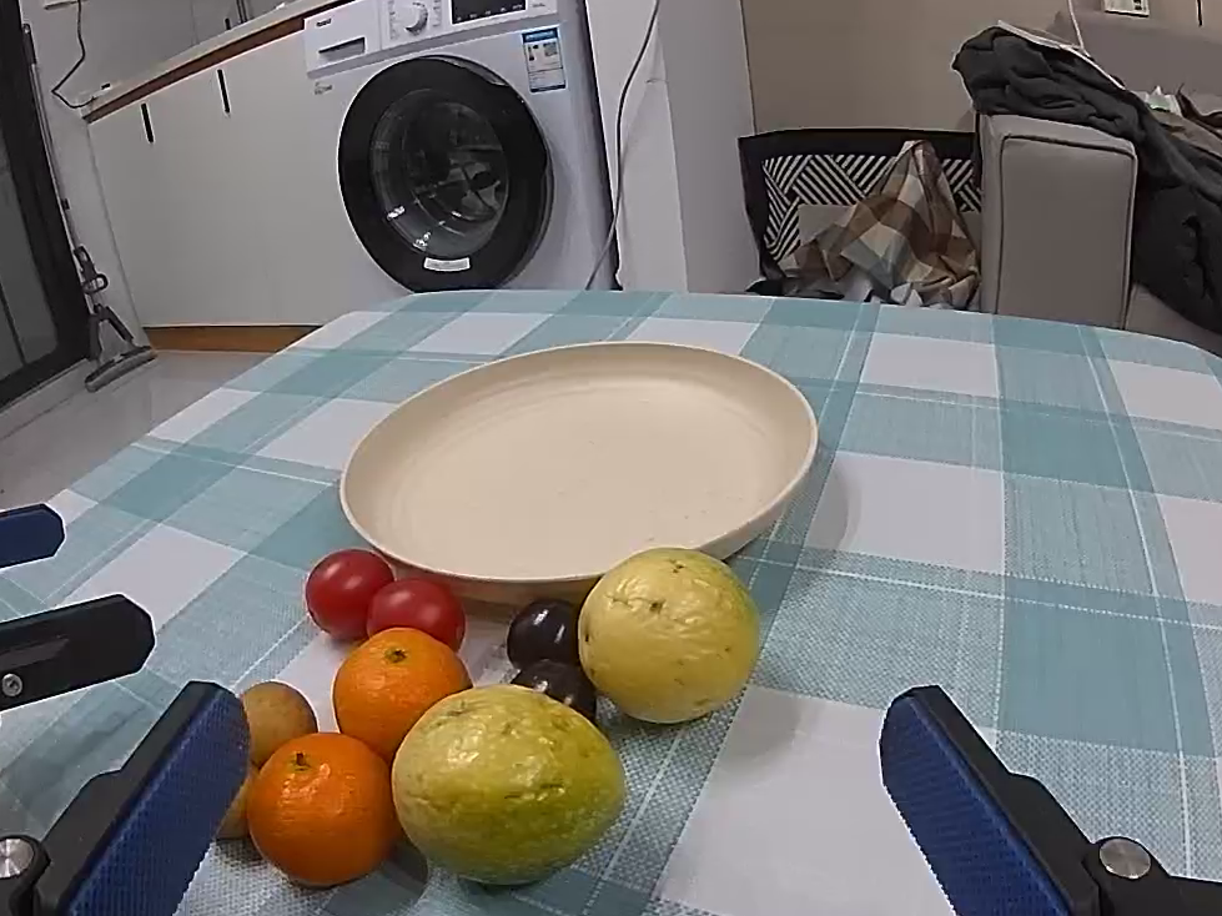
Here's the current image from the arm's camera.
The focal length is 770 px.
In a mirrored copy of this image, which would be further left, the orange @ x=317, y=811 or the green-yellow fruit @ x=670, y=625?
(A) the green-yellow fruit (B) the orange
A
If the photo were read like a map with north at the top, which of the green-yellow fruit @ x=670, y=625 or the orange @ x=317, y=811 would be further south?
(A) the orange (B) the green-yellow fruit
A
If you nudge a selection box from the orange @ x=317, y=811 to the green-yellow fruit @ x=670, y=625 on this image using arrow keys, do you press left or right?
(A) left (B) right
B
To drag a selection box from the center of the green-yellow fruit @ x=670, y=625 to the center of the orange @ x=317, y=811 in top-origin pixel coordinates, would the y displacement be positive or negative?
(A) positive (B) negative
A
